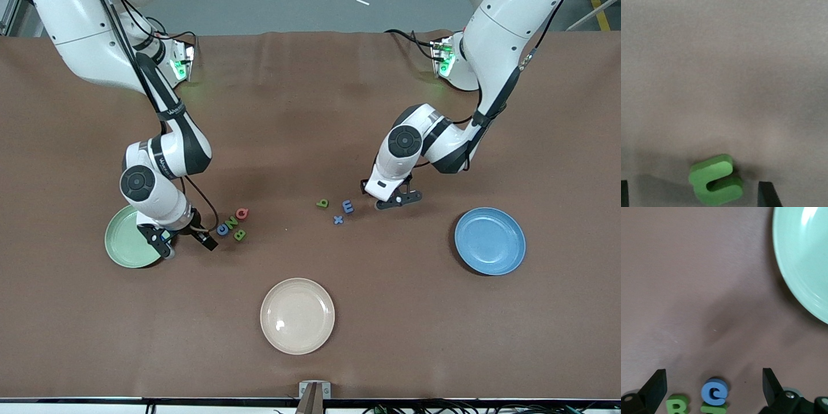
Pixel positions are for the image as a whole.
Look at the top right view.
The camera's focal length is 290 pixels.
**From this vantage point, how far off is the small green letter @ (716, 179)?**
Somewhere near 15.7 cm.

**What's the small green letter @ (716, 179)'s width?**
Approximately 2.4 cm.

